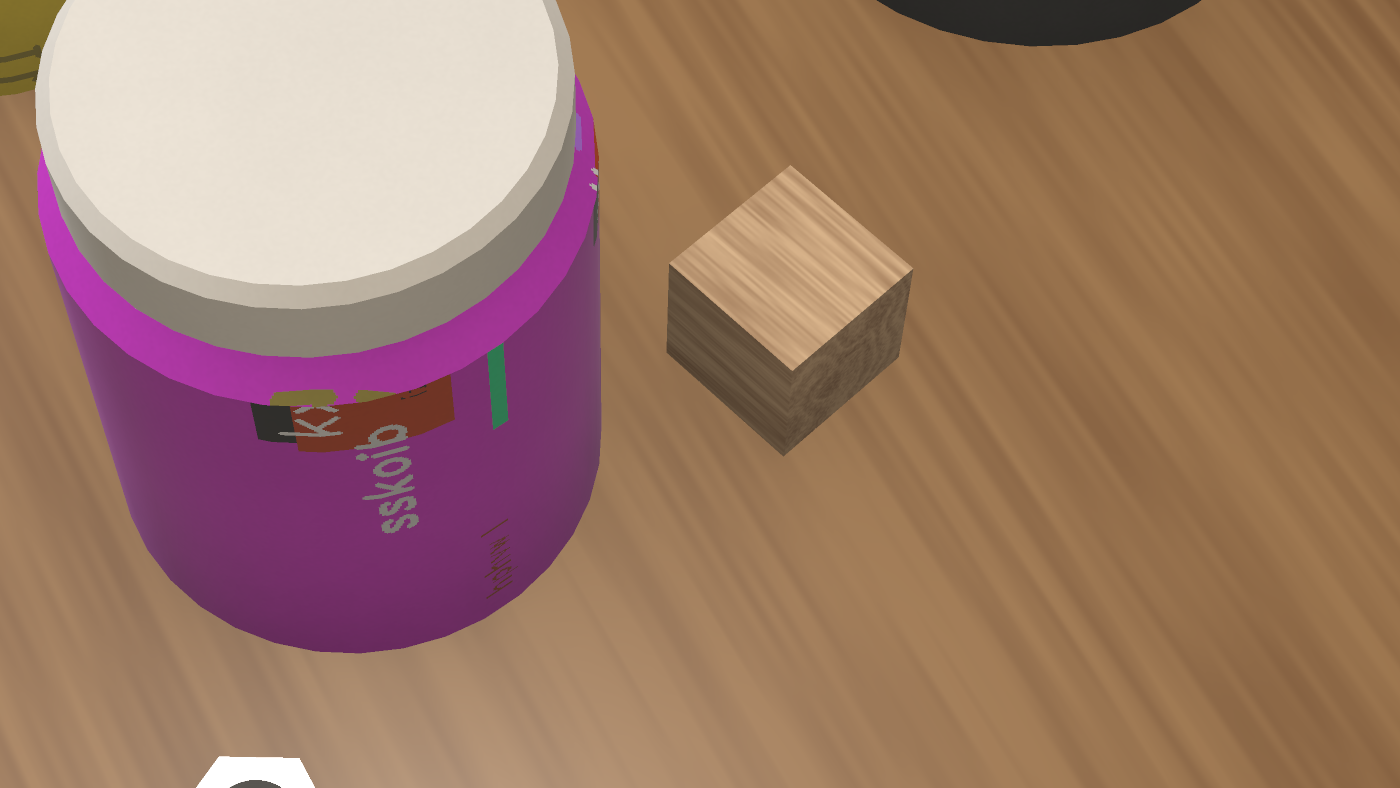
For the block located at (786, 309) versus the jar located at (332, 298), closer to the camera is the jar.
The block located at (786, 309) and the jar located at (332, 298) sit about 10.0 centimeters from each other.
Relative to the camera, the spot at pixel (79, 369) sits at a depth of 44.0 centimeters.
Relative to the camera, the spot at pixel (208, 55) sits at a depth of 35.1 centimeters.
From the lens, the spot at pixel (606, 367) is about 44.2 centimeters away.
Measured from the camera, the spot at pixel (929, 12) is 47.4 centimeters away.
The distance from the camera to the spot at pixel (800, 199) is 42.8 centimeters.
